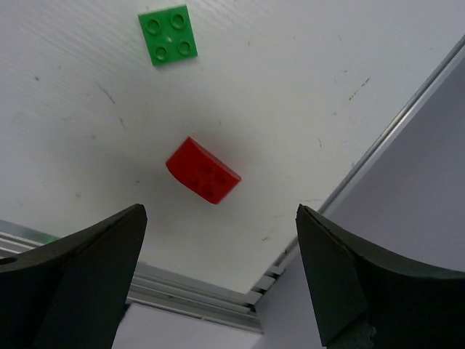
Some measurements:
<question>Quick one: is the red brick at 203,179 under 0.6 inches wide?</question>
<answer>no</answer>
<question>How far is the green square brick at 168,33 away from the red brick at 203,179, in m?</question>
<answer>0.112 meters</answer>
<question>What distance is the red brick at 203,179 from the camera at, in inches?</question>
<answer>9.5 inches</answer>
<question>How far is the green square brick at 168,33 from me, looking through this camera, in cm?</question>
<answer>18.7 centimeters</answer>
